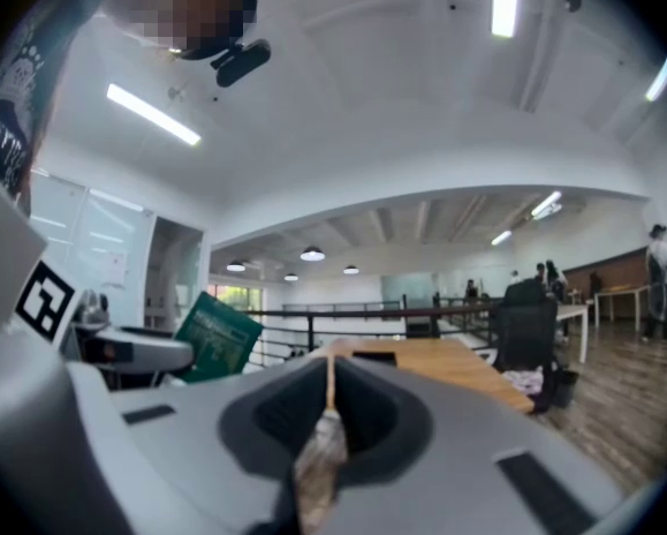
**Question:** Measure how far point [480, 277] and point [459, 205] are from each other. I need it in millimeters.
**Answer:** 3225 millimeters

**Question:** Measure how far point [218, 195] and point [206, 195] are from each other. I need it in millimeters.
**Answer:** 275 millimeters

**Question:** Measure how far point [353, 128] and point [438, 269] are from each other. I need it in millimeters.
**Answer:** 5955 millimeters

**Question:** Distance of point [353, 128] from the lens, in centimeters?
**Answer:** 211.9 centimeters

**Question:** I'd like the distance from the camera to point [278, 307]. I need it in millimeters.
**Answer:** 7768 millimeters

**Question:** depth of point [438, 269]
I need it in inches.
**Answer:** 243.8 inches

